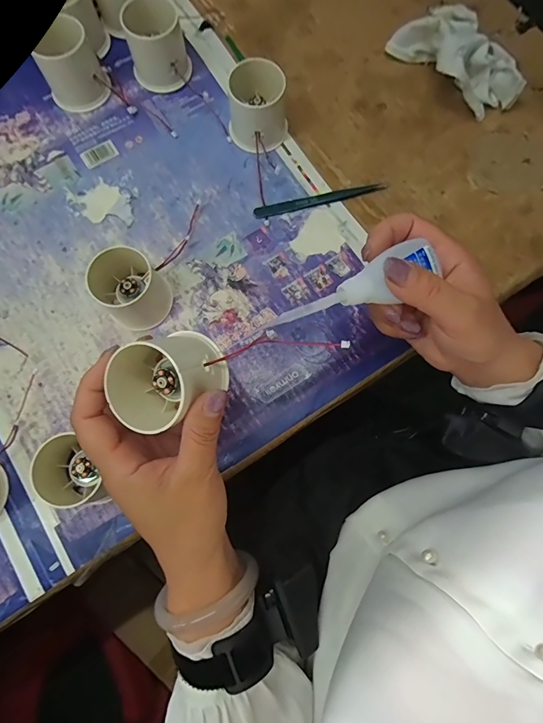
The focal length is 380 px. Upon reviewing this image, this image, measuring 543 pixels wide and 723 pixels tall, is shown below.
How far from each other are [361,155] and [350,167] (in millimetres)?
18

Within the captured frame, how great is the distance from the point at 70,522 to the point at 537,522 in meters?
0.32

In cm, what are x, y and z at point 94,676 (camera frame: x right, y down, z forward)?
(-33.5, 59.6, 71.3)

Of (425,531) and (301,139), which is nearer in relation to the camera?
(425,531)

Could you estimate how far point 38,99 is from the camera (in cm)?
38.3

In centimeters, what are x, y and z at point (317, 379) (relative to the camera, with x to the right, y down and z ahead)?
(4.0, 1.5, 32.7)

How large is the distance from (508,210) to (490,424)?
8.40 inches

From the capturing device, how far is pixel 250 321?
33.9cm

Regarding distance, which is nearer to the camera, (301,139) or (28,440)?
(28,440)

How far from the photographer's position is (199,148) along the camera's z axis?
37.8 centimetres

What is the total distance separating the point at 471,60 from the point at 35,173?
42.6 cm

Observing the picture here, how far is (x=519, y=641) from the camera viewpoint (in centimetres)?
17.6

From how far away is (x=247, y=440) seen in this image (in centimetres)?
31.6

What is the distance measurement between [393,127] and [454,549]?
0.39m

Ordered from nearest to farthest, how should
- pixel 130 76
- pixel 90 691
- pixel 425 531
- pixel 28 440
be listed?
pixel 425 531, pixel 28 440, pixel 130 76, pixel 90 691

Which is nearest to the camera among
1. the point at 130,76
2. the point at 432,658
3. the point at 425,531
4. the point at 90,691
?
the point at 432,658

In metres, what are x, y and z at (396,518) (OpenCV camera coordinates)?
(0.103, 0.130, 0.311)

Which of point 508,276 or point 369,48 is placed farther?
point 369,48

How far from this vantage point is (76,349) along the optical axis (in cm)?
33.4

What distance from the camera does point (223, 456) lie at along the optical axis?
0.31 m

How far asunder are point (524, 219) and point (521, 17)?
243mm

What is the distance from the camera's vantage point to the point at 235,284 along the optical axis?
34.7 cm

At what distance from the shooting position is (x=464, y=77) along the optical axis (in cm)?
35.8
